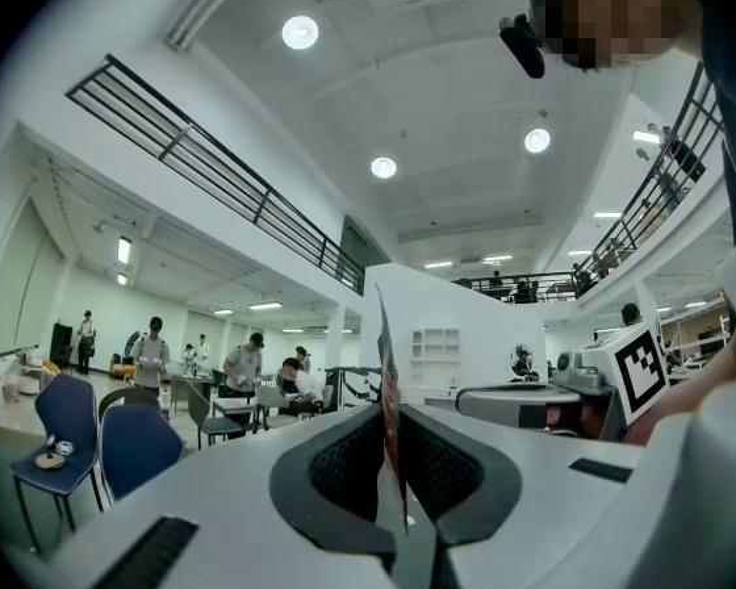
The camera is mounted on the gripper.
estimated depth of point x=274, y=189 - 329.2 cm
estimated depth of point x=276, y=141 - 344.9 cm
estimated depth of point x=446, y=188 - 547.5 cm
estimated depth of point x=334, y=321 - 447.8 cm
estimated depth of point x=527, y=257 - 768.1 cm
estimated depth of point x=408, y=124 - 390.6 cm
